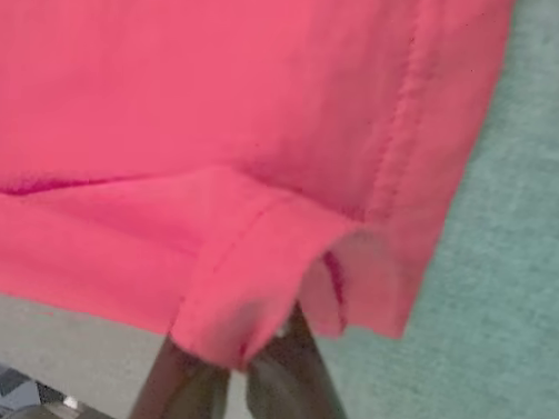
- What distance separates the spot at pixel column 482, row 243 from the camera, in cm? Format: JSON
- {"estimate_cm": 12.7}
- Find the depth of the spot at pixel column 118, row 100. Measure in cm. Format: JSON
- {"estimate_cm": 13.6}
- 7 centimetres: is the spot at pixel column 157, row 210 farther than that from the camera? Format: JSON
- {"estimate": true}
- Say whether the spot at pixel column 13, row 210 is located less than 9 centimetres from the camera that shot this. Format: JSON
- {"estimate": false}
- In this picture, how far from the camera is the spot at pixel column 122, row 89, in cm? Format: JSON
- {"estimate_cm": 13.5}
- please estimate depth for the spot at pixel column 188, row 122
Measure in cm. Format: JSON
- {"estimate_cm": 13.1}
